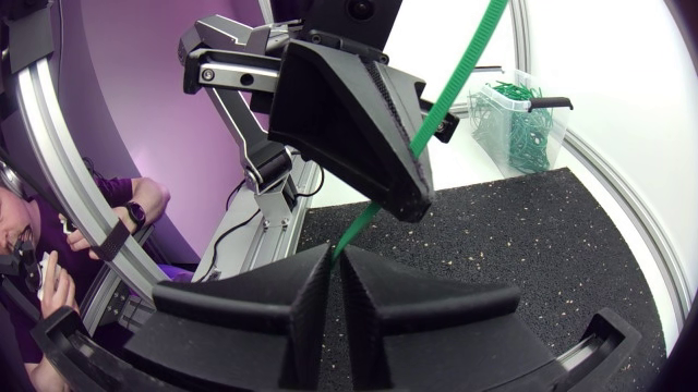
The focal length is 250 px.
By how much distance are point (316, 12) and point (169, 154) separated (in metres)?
1.574

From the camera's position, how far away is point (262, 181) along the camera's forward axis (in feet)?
1.300

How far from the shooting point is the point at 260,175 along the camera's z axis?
0.390m

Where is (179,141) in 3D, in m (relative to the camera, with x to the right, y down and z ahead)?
(-1.053, -0.283, 1.378)

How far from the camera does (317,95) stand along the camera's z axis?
101 mm

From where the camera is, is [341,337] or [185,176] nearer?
[341,337]

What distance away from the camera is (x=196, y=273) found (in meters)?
0.426

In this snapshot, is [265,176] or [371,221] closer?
[265,176]

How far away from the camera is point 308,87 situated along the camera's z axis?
0.099 meters

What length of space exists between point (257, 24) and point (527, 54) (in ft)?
9.097

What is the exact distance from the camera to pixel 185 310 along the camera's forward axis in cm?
3.6

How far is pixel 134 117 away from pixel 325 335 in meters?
1.458

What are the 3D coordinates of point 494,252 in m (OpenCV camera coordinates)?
(0.226, 0.099, 0.300)

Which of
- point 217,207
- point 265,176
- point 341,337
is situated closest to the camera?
point 341,337

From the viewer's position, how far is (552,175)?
0.373 m

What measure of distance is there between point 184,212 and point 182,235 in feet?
0.491

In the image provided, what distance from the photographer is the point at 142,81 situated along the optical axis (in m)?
1.038

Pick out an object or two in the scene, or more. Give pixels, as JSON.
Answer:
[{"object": "transparent plastic bin", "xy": [521, 120]}]
